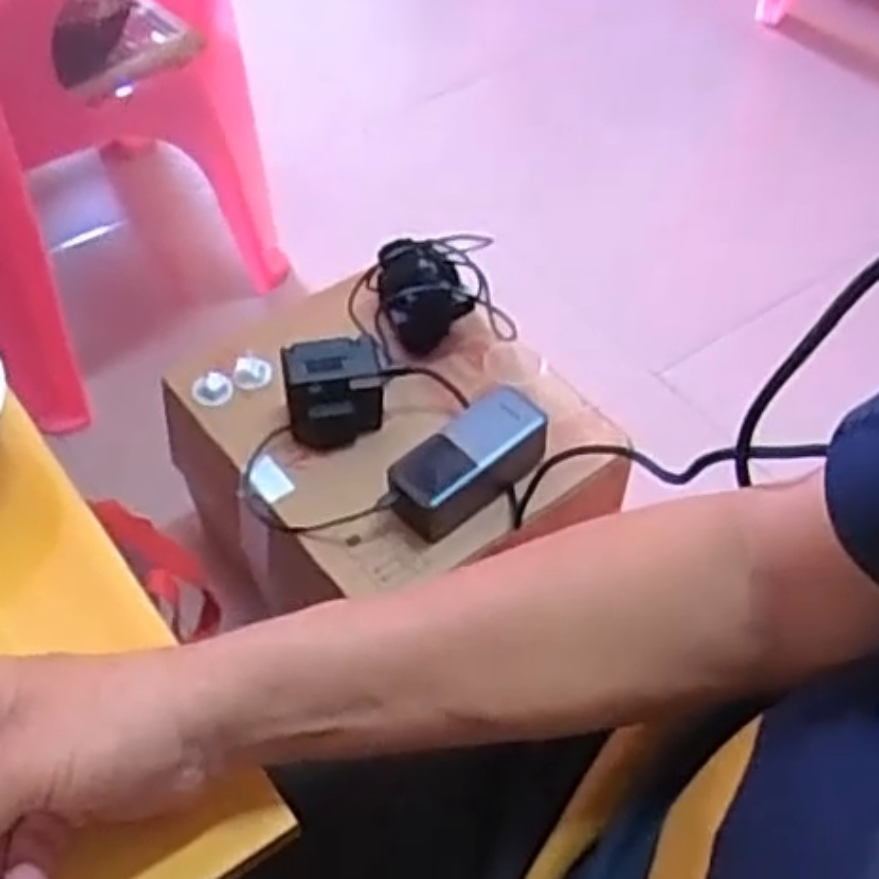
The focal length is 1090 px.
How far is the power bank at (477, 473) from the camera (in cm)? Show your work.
Edge pixels: (399, 519), (540, 407)
Real size: about 14.1 cm
Size in the image = sqrt((540 - 399)^2 + (519 - 407)^2) = 180 px
Distance from the camera = focal length * real size / size in the image = 1090 * 14.1 / 180 = 85.4 cm
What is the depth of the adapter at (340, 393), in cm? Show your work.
Edge pixels: (334, 337), (334, 450)
Real size: about 9.2 cm
Size in the image = 450 - 337 = 113 px
Distance from the camera = focal length * real size / size in the image = 1090 * 9.2 / 113 = 88.7 cm
